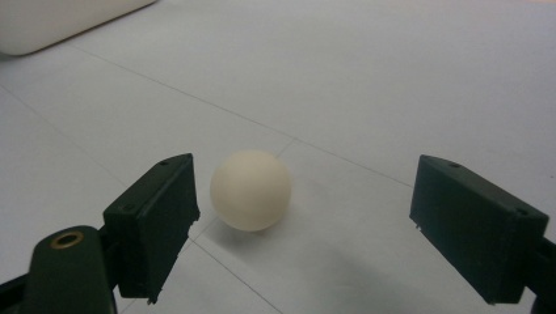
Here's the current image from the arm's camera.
object width the table tennis ball (mm): 37
